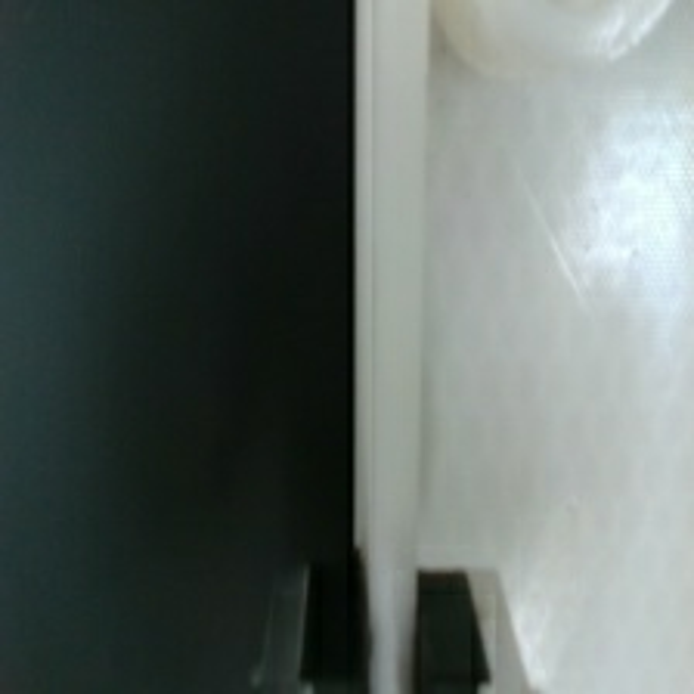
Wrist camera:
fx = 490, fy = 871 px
* **depth reading for point 4,212 (inches):** 3.8
* **point 140,478 to point 156,549 straight line (inches):** 0.4
* **estimated depth of point 147,509 (inches):** 4.2
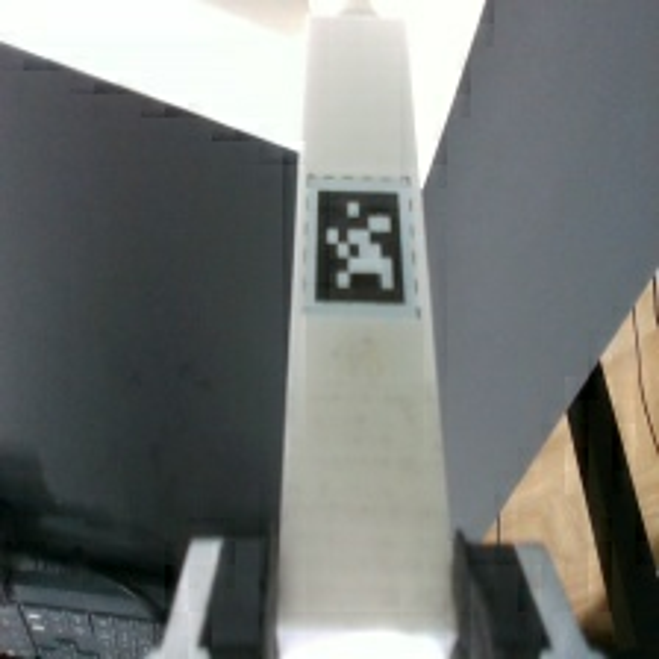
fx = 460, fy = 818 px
* **depth reading for point 139,286 (inches):** 10.6
* **point 86,177 to point 283,330 straight line (inches):** 4.6
* **estimated depth of point 142,360 (inches):** 11.8
